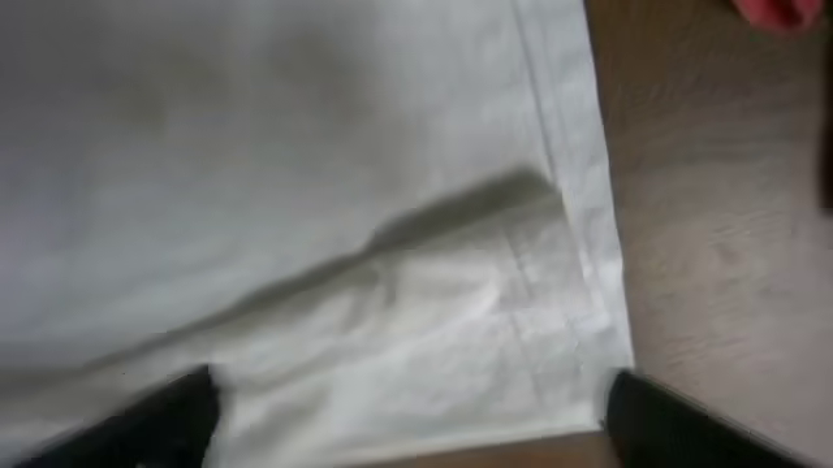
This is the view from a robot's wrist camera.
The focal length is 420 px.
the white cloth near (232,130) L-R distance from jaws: 7 cm left
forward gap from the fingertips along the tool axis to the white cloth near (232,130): 9 cm
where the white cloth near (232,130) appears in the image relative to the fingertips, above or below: above
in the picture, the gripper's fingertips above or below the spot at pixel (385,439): above
